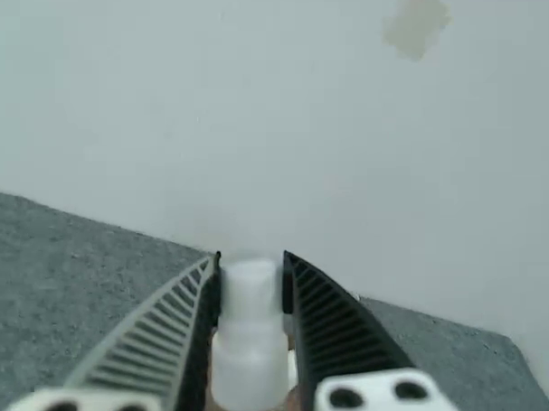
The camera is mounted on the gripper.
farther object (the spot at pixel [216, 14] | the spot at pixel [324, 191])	The spot at pixel [324, 191]
